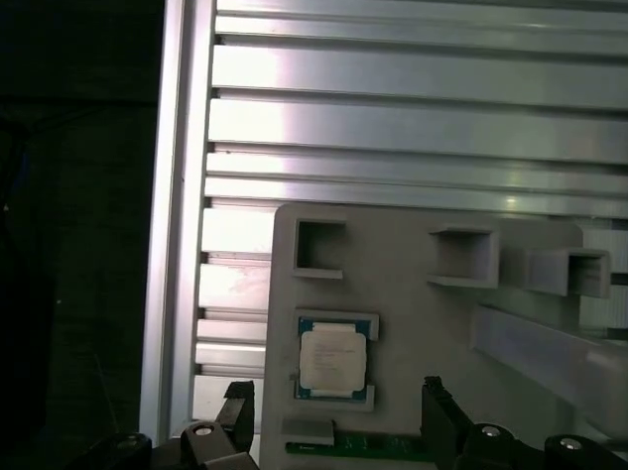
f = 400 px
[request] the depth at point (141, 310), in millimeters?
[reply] approx. 1112 mm
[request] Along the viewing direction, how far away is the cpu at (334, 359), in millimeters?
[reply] approx. 257 mm
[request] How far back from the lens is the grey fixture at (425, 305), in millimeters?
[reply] approx. 273 mm
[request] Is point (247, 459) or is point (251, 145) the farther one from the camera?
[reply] point (251, 145)
